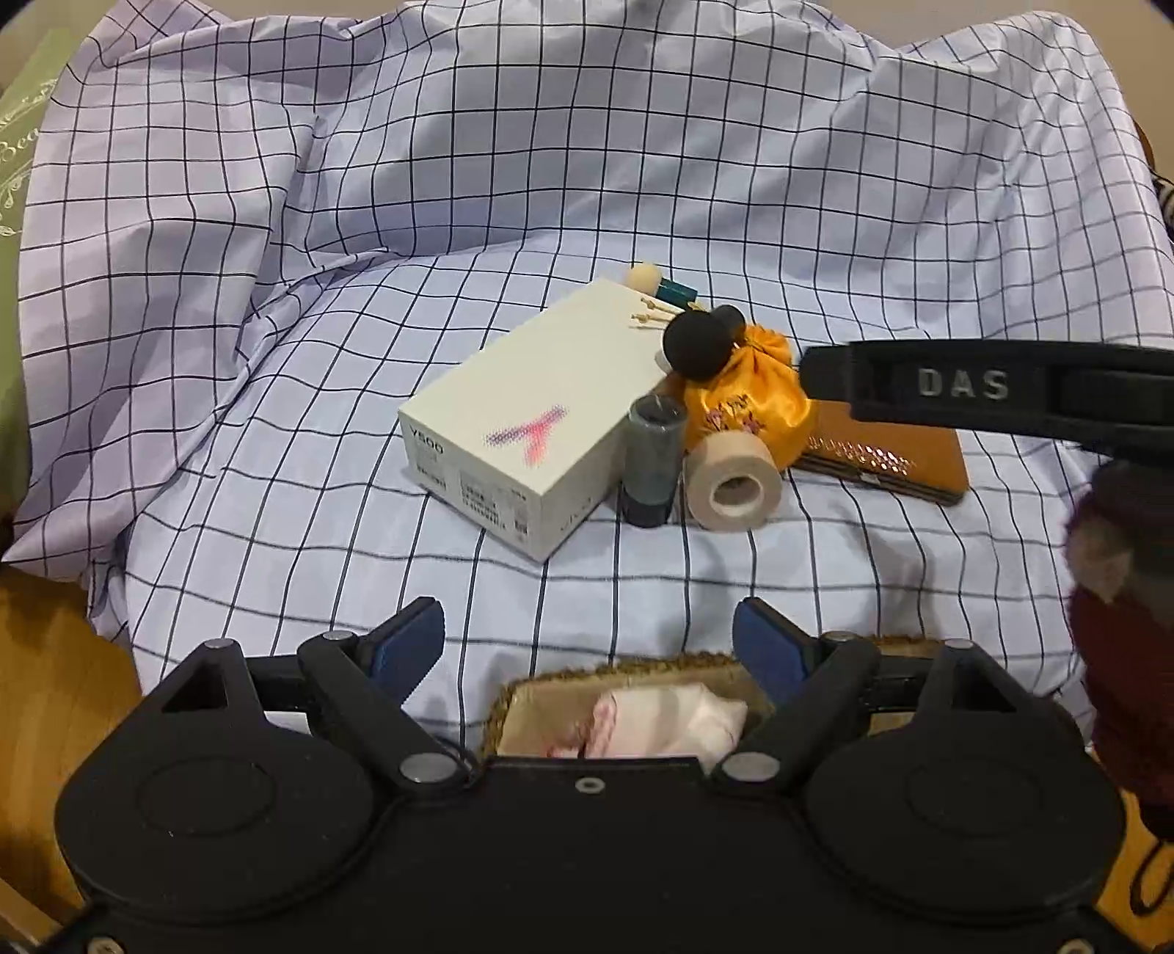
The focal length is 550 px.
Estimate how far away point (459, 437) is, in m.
0.25
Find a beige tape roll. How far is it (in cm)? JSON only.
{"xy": [731, 475], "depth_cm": 26.7}
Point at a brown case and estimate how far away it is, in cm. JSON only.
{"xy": [902, 459], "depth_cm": 31.2}
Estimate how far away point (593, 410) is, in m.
0.27
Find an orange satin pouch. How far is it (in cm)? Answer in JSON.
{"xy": [756, 395], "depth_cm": 28.6}
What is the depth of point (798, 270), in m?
0.47
